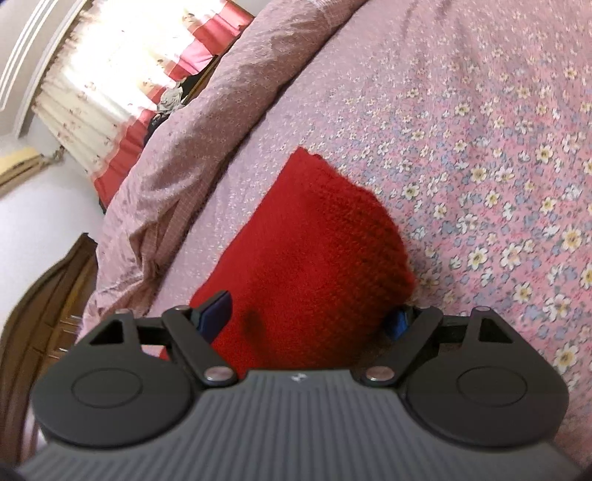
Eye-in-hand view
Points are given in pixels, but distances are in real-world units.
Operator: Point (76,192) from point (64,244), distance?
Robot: 76.3 cm
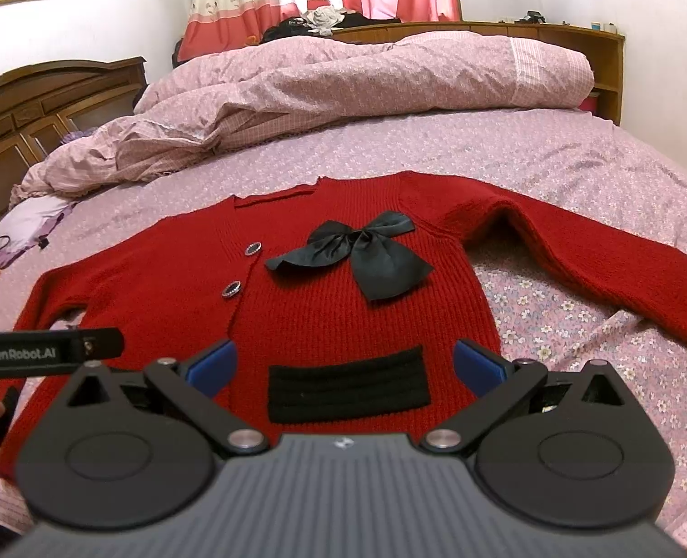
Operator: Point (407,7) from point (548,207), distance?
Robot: 256.1 cm
